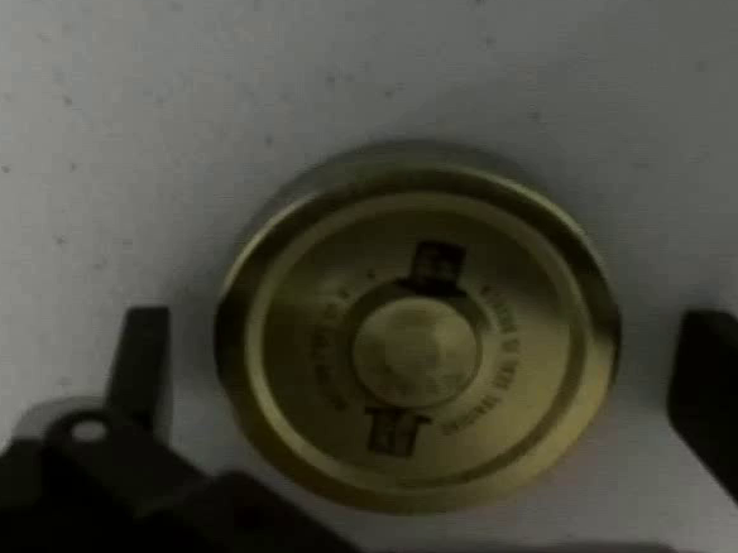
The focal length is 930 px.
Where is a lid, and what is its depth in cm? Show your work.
Location: (418, 349)
Endpoints: (262, 218), (565, 450)
Size in pixels = √((565 − 262)² + (450 − 218)²) = 382 px
Physical size ≈ 6.5 cm
Distance from the camera = focal length × physical size ÷ size in pixels = 930 × 6.5 ÷ 382 = 15.8 cm
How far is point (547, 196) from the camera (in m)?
0.15
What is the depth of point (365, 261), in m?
0.15
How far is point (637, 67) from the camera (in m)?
0.14
